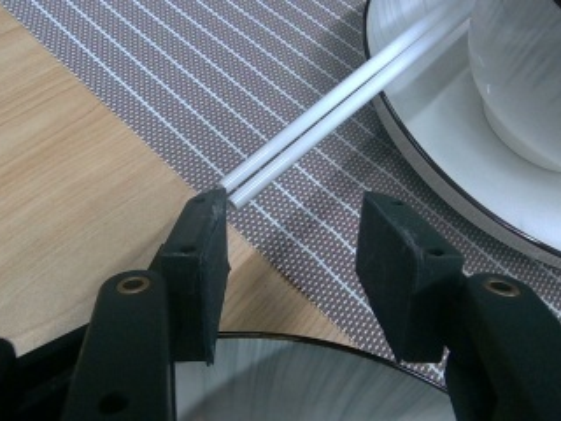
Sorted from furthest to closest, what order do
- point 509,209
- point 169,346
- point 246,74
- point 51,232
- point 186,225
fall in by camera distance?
point 246,74, point 509,209, point 51,232, point 186,225, point 169,346

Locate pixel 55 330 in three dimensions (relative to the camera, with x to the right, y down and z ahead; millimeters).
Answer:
(-70, 37, 114)

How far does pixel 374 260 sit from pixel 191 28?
5.91 inches

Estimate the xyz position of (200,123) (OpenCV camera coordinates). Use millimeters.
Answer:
(-34, -36, 158)

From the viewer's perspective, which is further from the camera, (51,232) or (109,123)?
(109,123)

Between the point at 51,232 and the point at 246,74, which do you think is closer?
the point at 51,232

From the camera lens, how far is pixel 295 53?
0.613 ft

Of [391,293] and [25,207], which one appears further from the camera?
[25,207]

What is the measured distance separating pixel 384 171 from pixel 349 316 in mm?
64

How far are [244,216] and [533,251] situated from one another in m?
0.096

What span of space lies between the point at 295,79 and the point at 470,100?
3.14 inches

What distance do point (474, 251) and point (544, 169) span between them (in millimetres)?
51

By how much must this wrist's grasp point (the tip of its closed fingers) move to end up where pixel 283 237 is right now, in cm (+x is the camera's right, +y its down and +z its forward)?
(-0.2, 0.2, 2.7)

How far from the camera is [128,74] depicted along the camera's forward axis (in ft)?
0.539

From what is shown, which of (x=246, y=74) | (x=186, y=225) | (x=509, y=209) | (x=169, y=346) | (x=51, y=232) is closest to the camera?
(x=169, y=346)

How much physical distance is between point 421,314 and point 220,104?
0.404 feet

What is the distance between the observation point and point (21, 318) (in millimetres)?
113

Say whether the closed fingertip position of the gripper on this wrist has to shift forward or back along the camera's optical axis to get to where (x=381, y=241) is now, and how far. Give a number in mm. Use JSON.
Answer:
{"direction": "back", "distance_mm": 23}

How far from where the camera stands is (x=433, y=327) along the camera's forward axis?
0.078 m

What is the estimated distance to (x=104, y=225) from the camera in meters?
0.132

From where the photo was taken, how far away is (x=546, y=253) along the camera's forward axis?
0.397ft

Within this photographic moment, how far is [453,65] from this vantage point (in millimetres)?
181

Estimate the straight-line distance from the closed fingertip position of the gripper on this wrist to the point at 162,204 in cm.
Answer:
5.4

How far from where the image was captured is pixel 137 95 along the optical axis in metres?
0.160

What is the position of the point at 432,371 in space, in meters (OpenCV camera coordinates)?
(0.043, 0.046, 0.110)

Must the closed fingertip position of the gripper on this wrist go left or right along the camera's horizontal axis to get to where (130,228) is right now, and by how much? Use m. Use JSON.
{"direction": "left", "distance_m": 0.057}

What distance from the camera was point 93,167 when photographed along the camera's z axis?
14.1cm
